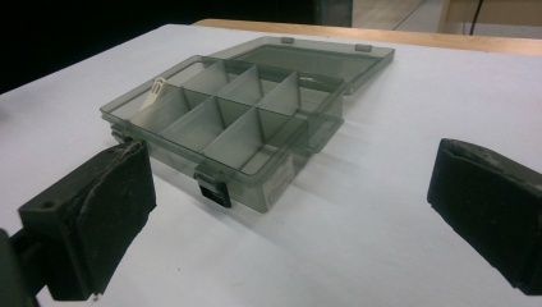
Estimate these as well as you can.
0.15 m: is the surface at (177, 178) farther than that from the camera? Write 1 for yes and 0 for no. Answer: 1
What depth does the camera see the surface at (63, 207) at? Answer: 5.5 cm
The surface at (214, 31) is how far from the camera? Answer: 52.5 cm
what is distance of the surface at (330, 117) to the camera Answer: 23.1 cm
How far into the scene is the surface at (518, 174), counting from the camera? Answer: 6.5 cm
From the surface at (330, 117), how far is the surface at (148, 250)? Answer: 16.9 cm
